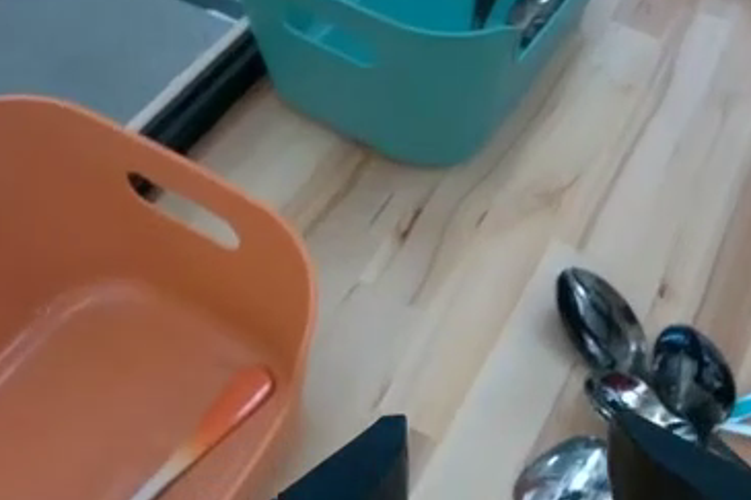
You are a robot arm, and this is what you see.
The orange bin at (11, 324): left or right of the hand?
left
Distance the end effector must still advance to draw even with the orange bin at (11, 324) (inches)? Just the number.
8.5
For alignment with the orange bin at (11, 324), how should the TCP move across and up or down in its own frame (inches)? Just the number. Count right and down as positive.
(-9.1, 2.2)
